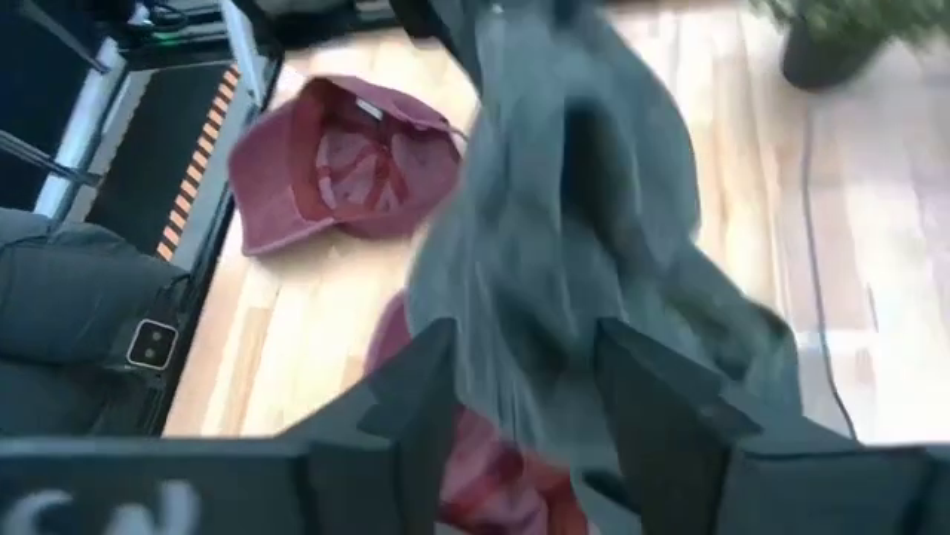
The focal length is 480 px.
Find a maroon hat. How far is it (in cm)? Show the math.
Position in the image: (345, 161)
Edge pixels: (228, 174), (455, 144)
Apparent span = sqrt((455 - 228)^2 + (174 - 144)^2) = 229 px
Physical span: about 26.0 cm
Depth = focal length * physical span / apparent span = 480 * 26.0 / 229 = 54.5 cm
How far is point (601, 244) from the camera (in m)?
0.125
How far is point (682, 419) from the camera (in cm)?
6.9
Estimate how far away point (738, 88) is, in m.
0.463
